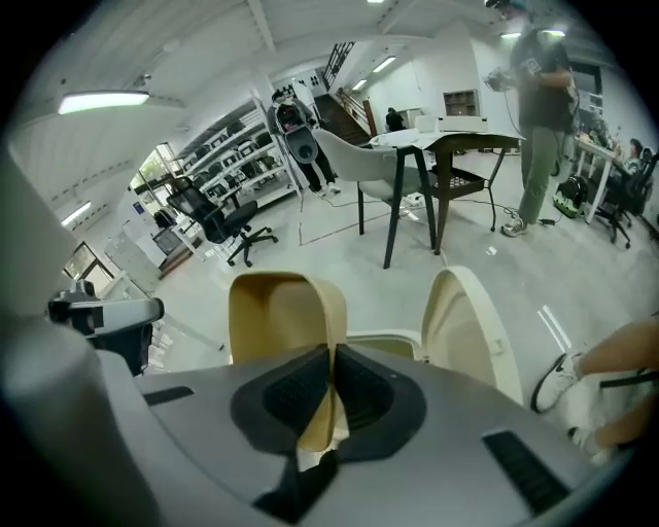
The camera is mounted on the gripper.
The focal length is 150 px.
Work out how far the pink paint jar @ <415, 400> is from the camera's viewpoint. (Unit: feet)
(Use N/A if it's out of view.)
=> N/A
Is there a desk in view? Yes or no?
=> yes
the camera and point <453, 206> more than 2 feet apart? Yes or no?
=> yes
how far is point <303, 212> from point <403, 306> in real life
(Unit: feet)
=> 5.8
